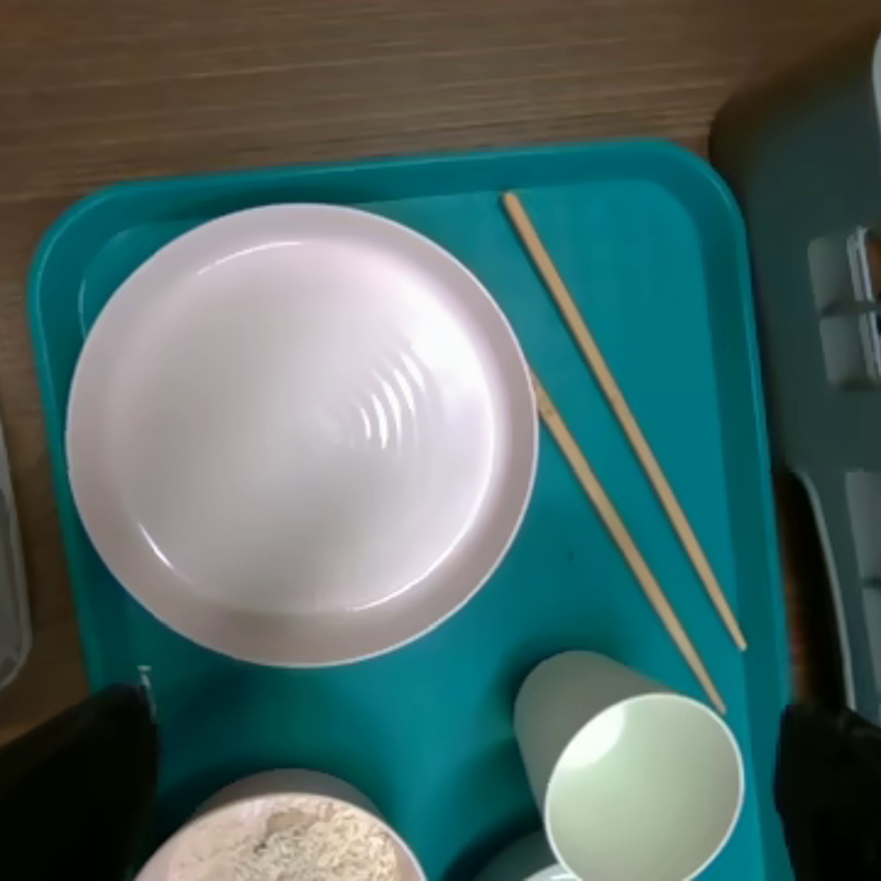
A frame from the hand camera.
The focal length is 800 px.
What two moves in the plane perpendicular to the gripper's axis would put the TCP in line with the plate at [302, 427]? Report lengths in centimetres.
The in-plane displacement from the gripper axis to the plate at [302, 427] amounts to 7.1 centimetres to the left and 6.9 centimetres down.
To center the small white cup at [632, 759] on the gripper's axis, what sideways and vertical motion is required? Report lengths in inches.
In the end effector's frame, pointing the fingers straight at the small white cup at [632, 759] calls for a shift of 2.6 inches to the right and 7.2 inches down.
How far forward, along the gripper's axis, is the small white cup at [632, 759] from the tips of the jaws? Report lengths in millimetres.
Approximately 160 millimetres.
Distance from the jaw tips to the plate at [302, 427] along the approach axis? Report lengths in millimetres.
Approximately 234 millimetres.
